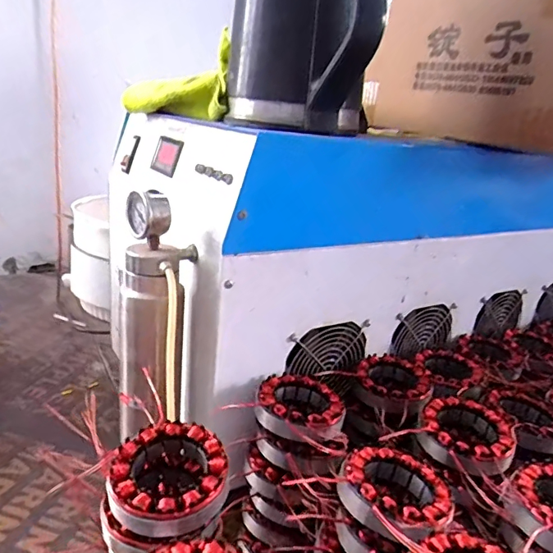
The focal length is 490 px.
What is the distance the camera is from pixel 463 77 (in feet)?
1.997

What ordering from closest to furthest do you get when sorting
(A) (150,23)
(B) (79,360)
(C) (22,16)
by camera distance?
(B) (79,360) → (C) (22,16) → (A) (150,23)

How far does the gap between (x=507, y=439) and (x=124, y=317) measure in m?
0.378

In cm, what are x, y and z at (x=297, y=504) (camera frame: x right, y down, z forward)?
(1.9, 20.9, 45.0)

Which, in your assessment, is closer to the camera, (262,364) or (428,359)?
(262,364)

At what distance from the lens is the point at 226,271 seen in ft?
1.477

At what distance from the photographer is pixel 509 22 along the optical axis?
1.844 feet

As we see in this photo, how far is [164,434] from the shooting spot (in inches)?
15.49

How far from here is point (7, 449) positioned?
629 mm

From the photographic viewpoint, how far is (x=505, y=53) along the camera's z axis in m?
0.566

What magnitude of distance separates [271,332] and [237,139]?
19.4 cm

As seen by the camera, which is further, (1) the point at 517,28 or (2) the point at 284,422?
(1) the point at 517,28

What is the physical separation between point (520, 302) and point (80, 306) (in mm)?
819

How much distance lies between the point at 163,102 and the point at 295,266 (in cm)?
26.4

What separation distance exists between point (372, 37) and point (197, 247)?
24.9 centimetres

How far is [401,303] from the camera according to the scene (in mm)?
608

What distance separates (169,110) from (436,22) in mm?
355

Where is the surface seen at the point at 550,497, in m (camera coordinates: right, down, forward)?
(0.240, 0.194, 0.429)

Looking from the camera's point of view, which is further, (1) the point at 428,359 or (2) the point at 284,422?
(1) the point at 428,359

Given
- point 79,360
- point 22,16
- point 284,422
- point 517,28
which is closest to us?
point 284,422

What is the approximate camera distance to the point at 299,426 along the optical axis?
440 millimetres

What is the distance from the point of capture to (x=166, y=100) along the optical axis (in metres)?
0.577

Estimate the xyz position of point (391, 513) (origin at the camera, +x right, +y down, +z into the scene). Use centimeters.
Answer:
(8.3, 17.0, 35.2)
